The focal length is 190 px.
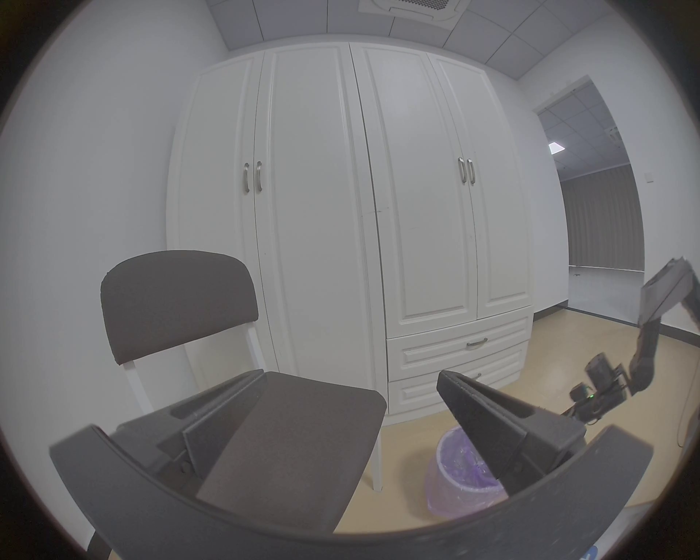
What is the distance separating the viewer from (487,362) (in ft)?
2.338

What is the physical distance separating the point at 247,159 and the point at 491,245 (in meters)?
0.988

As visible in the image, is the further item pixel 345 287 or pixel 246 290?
pixel 345 287

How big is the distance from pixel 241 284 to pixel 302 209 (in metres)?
0.298

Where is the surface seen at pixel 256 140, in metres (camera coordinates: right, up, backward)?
(-0.335, 0.503, -0.535)

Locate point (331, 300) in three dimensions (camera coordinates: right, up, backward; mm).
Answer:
(-59, -66, -620)

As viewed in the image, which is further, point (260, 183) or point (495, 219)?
point (495, 219)

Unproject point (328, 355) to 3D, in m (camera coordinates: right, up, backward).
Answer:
(-0.075, -0.264, -0.640)

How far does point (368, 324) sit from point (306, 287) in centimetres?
24.4

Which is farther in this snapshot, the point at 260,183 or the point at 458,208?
the point at 458,208

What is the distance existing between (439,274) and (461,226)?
0.206m

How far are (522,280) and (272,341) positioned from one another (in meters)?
1.099

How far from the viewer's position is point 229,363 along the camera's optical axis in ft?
1.997

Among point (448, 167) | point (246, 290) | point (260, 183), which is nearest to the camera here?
point (246, 290)

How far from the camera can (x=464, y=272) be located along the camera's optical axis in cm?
65.5

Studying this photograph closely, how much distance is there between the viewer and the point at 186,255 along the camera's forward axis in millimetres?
348

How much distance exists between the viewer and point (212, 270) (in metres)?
0.401

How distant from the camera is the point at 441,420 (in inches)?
26.83

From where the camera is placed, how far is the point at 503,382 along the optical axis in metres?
0.753

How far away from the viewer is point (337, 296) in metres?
0.620

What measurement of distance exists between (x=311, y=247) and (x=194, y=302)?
36.9 centimetres

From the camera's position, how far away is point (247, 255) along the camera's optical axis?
57.9cm

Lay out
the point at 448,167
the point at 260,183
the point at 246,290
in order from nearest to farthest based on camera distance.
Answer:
the point at 246,290 → the point at 260,183 → the point at 448,167
